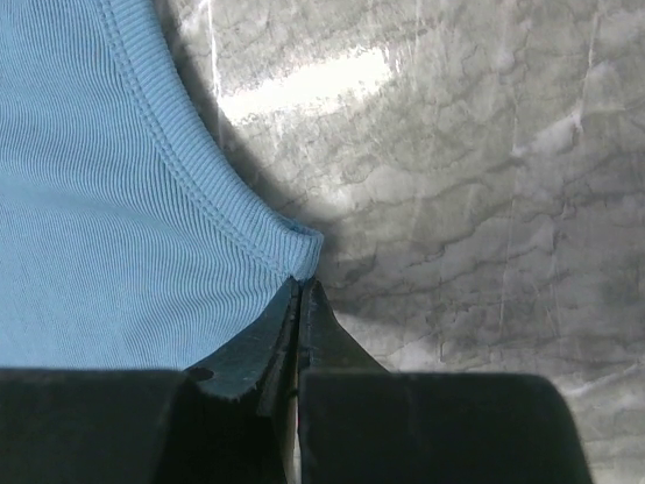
Question: how far is it pixel (236, 169) to pixel (640, 250)
Measure in millimetres. Number only.
Answer: 114

Question: which is deeper pixel (236, 169) or pixel (332, 73)
Answer: pixel (236, 169)

Question: I'm trying to figure out if pixel (511, 421) or pixel (319, 133) is closer to the camera. Which?
Answer: pixel (511, 421)

Question: Given 70 mm, is pixel (183, 71) nearer the camera than that?
Answer: No.

Question: What's the depth of pixel (640, 250) in this frame? Measure in millimetres. Number only.
Answer: 112

Question: Camera-to-pixel (417, 348) range? Measure in millimetres. Number only.
Answer: 145

